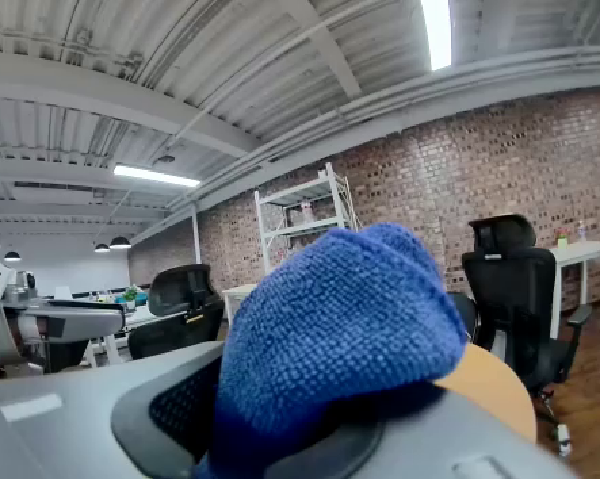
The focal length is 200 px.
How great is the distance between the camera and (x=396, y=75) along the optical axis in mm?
1881

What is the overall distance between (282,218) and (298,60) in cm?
193.5

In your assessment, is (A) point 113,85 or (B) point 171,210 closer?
(A) point 113,85

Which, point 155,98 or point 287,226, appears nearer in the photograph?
point 155,98

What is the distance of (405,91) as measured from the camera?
1.73 m

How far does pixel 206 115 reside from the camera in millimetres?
1918

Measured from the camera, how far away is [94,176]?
2.00 meters

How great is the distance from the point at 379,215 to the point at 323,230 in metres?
0.71

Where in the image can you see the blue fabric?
(340, 329)

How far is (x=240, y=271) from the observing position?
3.32 meters

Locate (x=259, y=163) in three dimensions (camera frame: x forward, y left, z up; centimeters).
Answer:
(277.9, 55.2, 110.4)

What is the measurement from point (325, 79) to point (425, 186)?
5.068 ft

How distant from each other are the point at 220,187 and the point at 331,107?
7.511 ft

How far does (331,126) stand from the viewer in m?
2.18

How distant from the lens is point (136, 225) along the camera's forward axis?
144.58 inches

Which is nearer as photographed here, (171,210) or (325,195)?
(325,195)

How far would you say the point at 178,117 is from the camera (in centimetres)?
156.8

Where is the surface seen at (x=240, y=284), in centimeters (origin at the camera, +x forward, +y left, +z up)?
(331.6, 99.7, -78.2)
